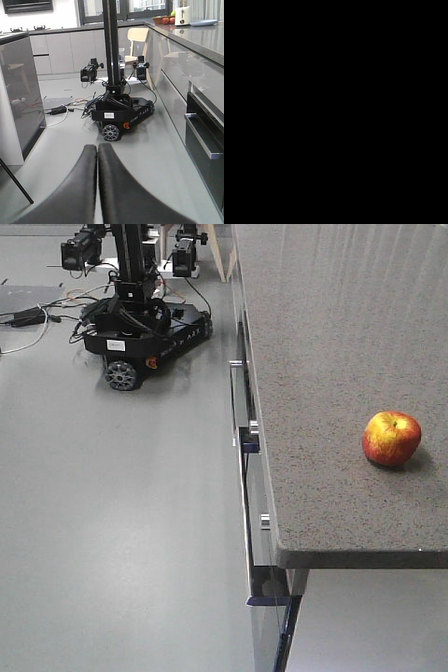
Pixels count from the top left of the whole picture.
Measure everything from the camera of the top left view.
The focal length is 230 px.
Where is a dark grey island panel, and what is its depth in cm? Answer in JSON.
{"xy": [18, 89], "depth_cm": 178.4}
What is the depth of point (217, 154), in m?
0.996
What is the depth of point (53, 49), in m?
4.042
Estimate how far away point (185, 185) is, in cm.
141.5
